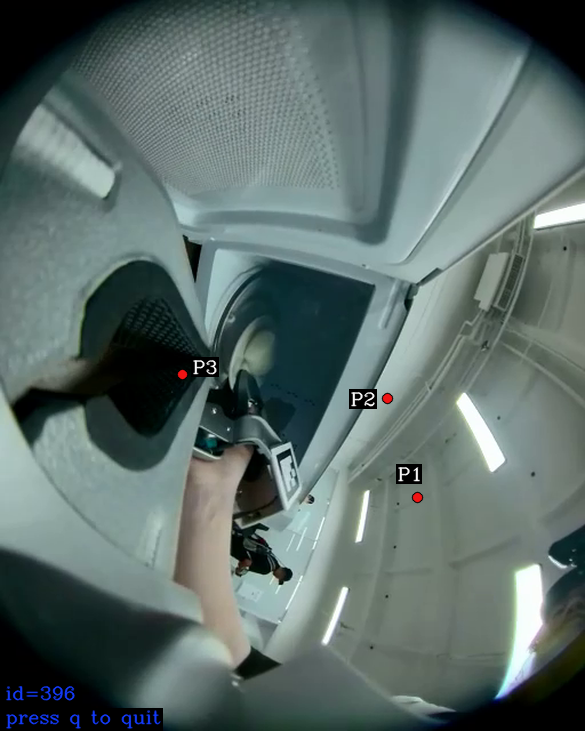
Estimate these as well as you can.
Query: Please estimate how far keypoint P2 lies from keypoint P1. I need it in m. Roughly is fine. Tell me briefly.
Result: Straight line: 2.3m.
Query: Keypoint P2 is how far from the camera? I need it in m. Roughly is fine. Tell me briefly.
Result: Around 3.6m.
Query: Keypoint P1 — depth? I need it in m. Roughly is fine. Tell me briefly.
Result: Roughly 2.7m.
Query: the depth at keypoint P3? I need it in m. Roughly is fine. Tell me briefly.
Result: Close to 0.1m.
